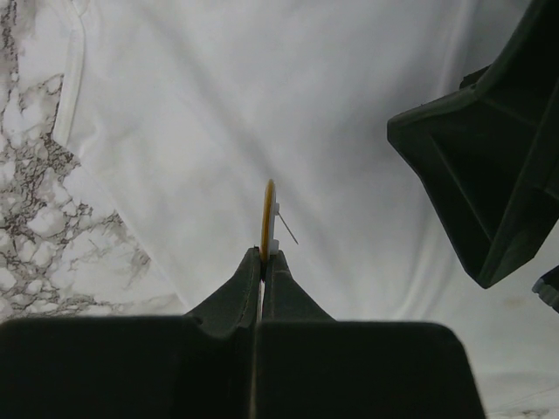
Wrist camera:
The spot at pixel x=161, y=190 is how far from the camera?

23.7 cm

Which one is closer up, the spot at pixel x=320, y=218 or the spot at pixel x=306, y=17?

The spot at pixel x=306, y=17

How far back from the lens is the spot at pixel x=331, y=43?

17.9 cm

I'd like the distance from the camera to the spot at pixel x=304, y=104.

19.4 cm

